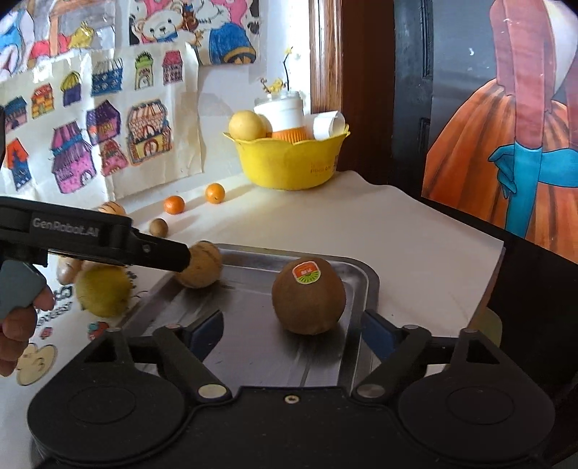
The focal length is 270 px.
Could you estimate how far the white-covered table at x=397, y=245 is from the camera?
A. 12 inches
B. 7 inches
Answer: A
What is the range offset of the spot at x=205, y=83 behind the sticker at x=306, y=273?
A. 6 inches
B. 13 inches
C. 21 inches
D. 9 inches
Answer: D
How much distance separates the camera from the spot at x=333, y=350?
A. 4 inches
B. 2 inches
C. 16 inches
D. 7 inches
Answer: D
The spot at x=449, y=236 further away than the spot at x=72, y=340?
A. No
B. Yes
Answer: B
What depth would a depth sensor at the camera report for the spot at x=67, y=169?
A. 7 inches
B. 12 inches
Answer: B
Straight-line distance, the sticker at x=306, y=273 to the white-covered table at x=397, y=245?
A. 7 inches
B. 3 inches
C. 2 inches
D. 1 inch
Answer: A
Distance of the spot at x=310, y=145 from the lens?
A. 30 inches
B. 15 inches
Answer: B
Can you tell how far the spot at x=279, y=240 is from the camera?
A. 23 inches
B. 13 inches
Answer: B
